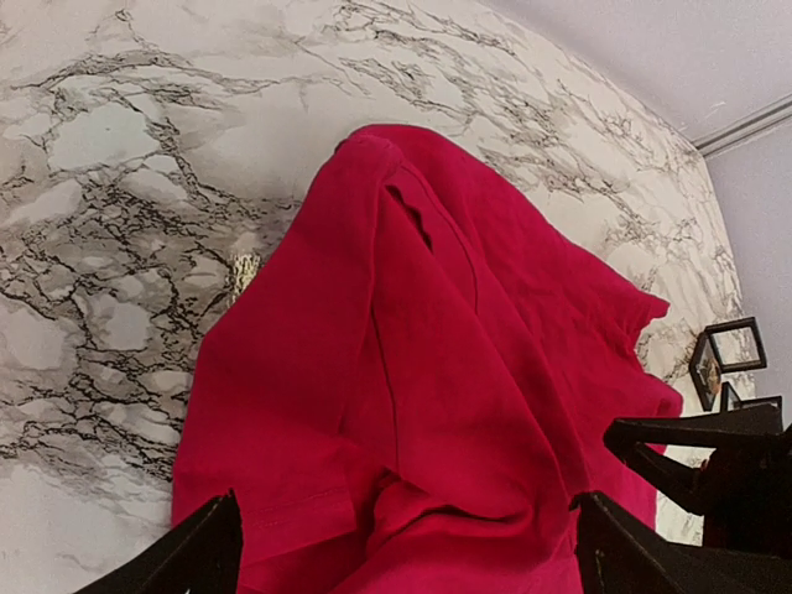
The garment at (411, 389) — how far ahead of the fingertips along the approach axis? Use a full sentence.
The approach-axis offset between the TCP and the garment is 7.1 cm.
